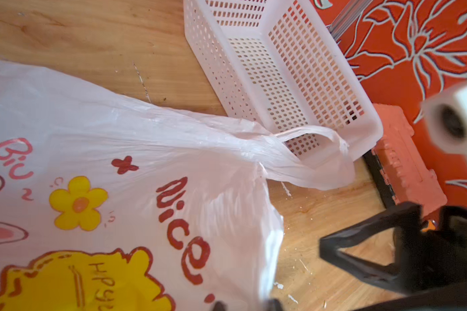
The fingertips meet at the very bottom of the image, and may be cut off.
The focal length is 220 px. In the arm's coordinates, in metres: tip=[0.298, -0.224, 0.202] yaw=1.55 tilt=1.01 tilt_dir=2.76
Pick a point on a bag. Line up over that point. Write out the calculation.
Bag: pixel (100, 217)
Spot straight below the gripper: (160, 302)
Gap right in the image ~ -0.072 m
Gap up in the image ~ 0.071 m
Image right, in the arm's axes = (cos(yaw), sin(yaw)) = (cos(1.55), sin(1.55)) = (0.021, 1.000)
Image up, in the arm's axes = (-sin(yaw), cos(yaw)) = (-1.000, 0.021)
Move = gap right * image right + gap up * image up = -0.072 * (0.021, 1.000) + 0.071 * (-1.000, 0.021) = (-0.073, -0.071) m
New position = tip + move = (0.298, -0.224) + (-0.073, -0.071) = (0.225, -0.295) m
Distance to move = sqrt((-0.073)**2 + (-0.071)**2) = 0.102 m
Lined up already (within 0.02 m)? 0.102 >= 0.02, so no
